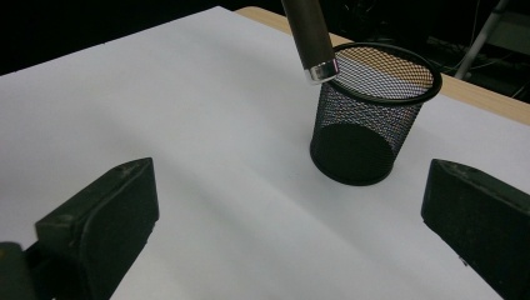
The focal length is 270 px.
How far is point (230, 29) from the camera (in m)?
0.48
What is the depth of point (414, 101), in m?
0.18
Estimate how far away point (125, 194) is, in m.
0.07
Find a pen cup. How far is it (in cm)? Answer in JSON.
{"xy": [373, 99], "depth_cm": 18.0}
